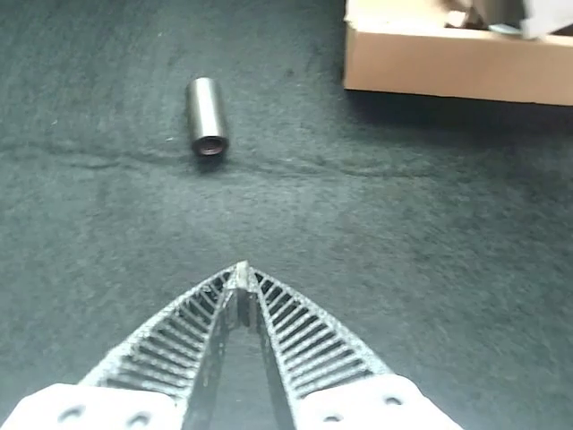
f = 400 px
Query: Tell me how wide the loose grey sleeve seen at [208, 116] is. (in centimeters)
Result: 1.6 cm
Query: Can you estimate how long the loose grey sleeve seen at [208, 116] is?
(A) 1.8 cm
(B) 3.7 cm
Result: (B)
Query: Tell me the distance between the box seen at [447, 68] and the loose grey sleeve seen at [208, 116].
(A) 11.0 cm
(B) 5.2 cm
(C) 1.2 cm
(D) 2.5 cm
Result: (A)
